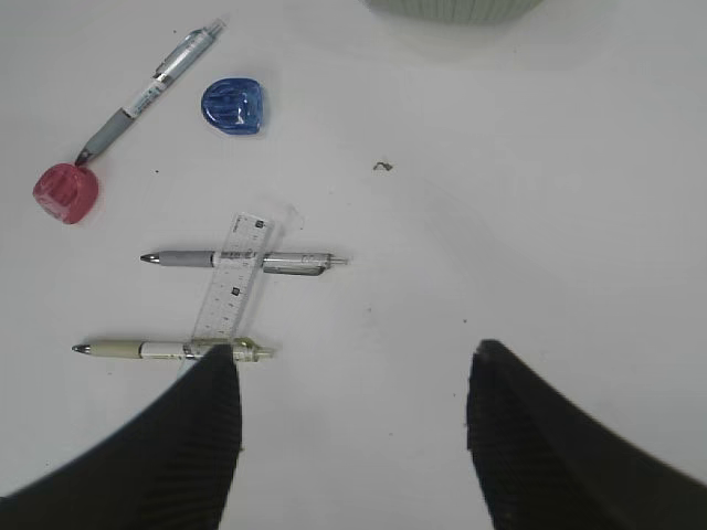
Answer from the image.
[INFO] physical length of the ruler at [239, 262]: 92 mm
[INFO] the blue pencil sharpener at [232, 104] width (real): 42 mm
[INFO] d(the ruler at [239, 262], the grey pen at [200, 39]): 163 mm
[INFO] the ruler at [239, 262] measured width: 30 mm
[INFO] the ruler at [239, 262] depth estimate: 382 mm
